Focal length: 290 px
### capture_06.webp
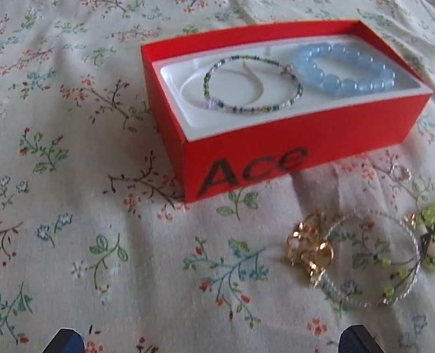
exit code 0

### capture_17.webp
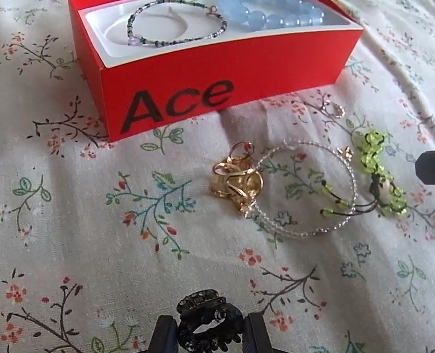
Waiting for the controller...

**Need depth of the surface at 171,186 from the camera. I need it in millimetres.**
The camera is 184 millimeters from the surface at 171,186.

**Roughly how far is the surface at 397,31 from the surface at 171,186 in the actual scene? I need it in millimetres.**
I'd say 341 millimeters.

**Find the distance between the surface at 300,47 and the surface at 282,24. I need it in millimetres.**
The distance is about 18 millimeters.

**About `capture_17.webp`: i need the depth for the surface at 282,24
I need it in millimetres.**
201 millimeters from the camera.

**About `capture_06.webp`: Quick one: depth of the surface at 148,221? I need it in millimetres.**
Somewhere near 195 millimeters.

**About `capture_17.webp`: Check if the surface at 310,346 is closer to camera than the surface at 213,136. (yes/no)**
yes

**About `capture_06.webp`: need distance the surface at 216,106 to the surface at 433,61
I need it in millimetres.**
approx 294 millimeters

